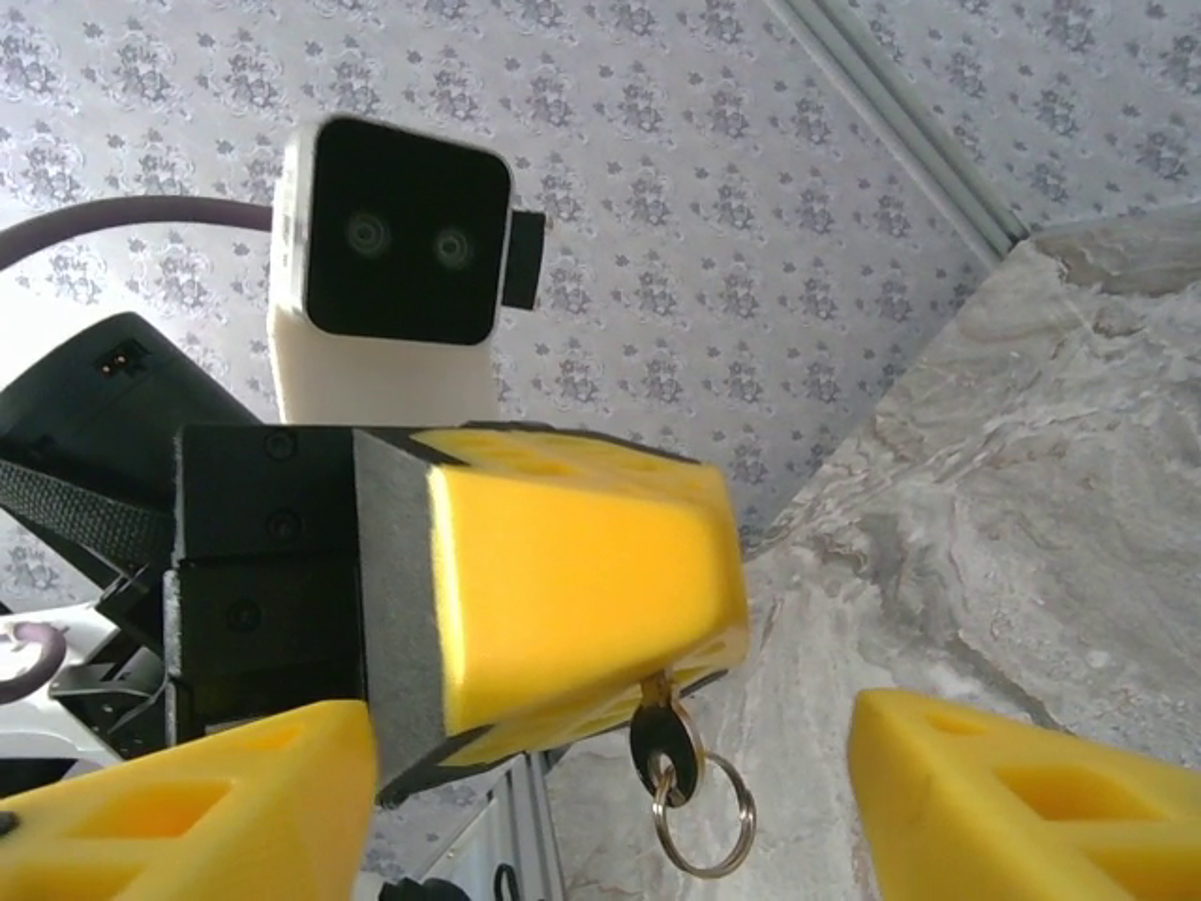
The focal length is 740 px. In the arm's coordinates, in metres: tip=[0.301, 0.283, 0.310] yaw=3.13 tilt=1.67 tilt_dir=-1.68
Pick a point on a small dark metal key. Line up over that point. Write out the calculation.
Small dark metal key: pixel (661, 746)
Where the gripper would land: (611, 728)
Gap right in the image ≈ 0.002 m
Gap up in the image ≈ 0.003 m
Image right, in the arm's axes = (cos(yaw), sin(yaw)) = (cos(3.13), sin(3.13)) = (-1.000, 0.012)
Image up, in the arm's axes = (-sin(yaw), cos(yaw)) = (-0.012, -1.000)
Move = gap right × image right + gap up × image up = 0.002 × (-1.000, 0.012) + 0.003 × (-0.012, -1.000) = (-0.002, -0.003) m
Goal = tip + move = (0.301, 0.283) + (-0.002, -0.003) = (0.299, 0.280) m
Distance to move = √((-0.002)² + (-0.003)²) = 0.004 m
Already lined up (within 0.02 m)? 0.004 < 0.02, so yes
